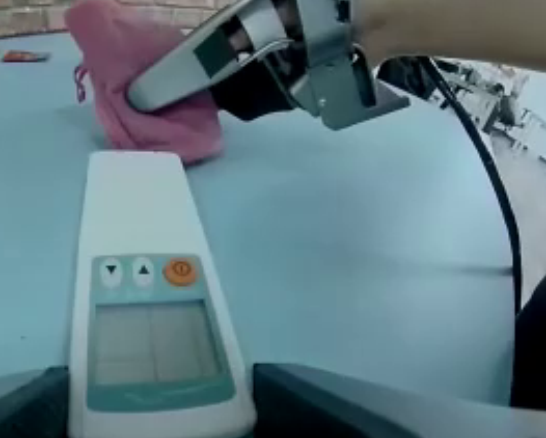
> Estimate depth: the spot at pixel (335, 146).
31.8 centimeters.
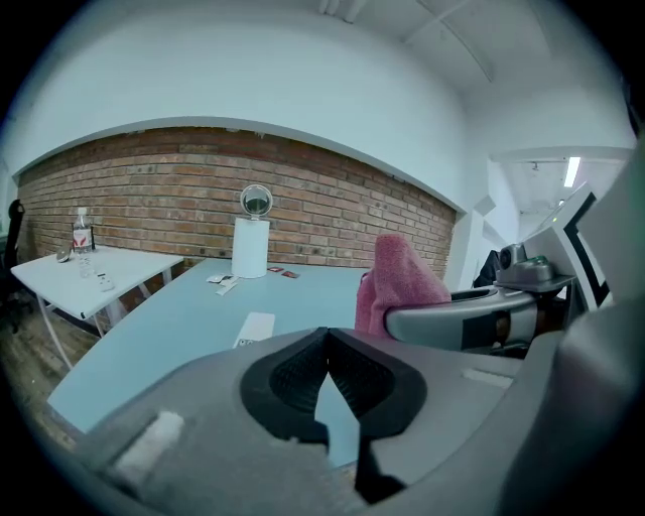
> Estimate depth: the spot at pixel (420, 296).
10.1 centimeters.
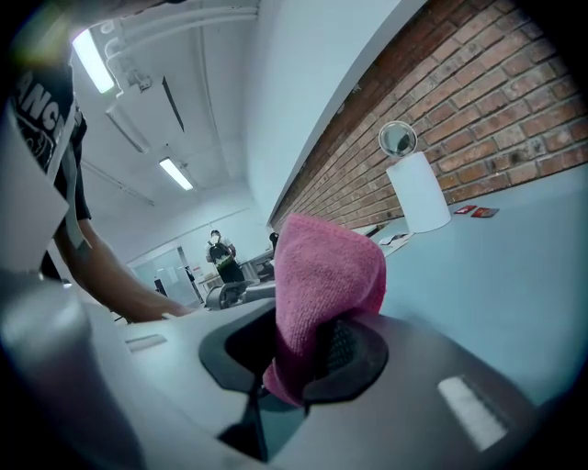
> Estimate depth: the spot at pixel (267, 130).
126.2 centimeters.
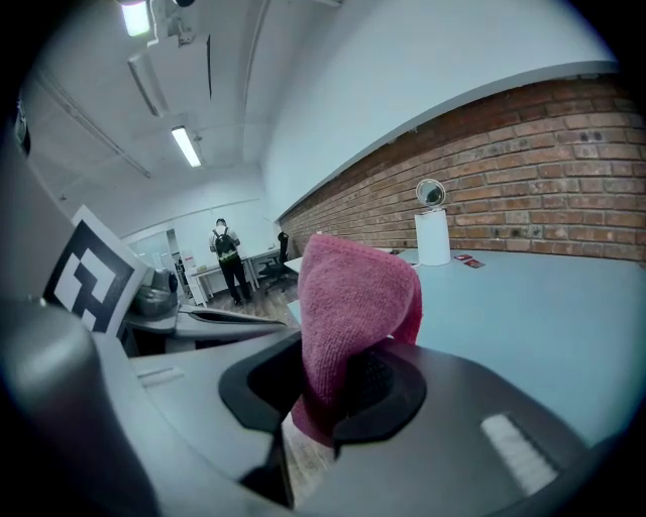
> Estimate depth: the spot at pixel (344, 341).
6.6 centimeters.
